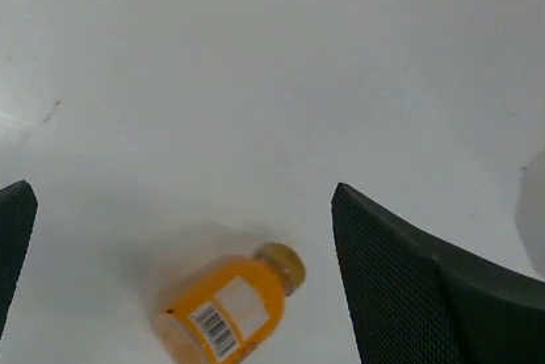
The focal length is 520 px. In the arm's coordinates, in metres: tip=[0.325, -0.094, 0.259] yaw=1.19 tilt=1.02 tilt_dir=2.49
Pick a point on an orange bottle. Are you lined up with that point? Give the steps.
Orange bottle: pixel (214, 326)
Going straight down, the gripper lands at: (59, 181)
Offset right in the image ≈ 0.093 m
Offset up in the image ≈ -0.095 m
Image right, in the arm's axes = (cos(yaw), sin(yaw)) = (cos(1.19), sin(1.19)) = (0.372, 0.928)
Image up, in the arm's axes = (-sin(yaw), cos(yaw)) = (-0.928, 0.372)
Move = offset right * image right + offset up * image up = 0.093 * (0.372, 0.928) + (-0.095) * (-0.928, 0.372) = (0.123, 0.051) m
Goal = tip + move = (0.325, -0.094) + (0.123, 0.051) = (0.448, -0.043) m
Distance to move = sqrt(0.123^2 + 0.051^2) = 0.133 m
Lined up (within 0.02 m)? 0.133 >= 0.02, so no
